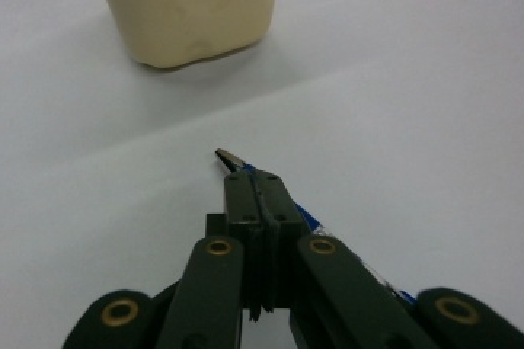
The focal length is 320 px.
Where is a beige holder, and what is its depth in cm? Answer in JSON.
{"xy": [178, 32], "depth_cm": 14.7}
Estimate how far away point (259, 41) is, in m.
0.185
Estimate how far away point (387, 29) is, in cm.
18.8
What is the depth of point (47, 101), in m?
0.166
